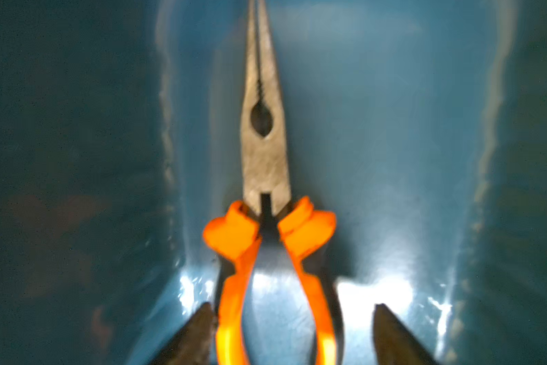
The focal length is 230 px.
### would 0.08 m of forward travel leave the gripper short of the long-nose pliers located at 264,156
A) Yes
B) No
B

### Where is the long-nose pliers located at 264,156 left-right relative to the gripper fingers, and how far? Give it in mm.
left 11 mm

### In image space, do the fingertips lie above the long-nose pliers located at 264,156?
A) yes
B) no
B

